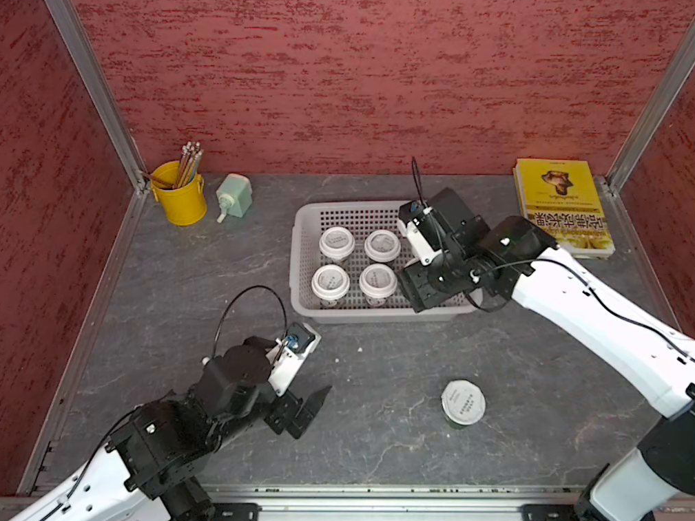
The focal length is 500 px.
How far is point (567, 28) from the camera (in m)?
0.966
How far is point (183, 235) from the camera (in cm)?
111.4
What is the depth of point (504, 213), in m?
1.170
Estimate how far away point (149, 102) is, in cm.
110.4
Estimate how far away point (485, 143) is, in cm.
119.7
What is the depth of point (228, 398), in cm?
54.6
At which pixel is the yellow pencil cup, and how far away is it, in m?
(184, 204), 1.101 m
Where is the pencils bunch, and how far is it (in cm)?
(190, 157), 104.2 cm
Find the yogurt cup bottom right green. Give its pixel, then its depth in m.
(463, 401), 0.823 m
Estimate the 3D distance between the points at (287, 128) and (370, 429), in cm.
67.3
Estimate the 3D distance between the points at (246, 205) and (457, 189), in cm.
50.8
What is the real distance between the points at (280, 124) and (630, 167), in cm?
85.1
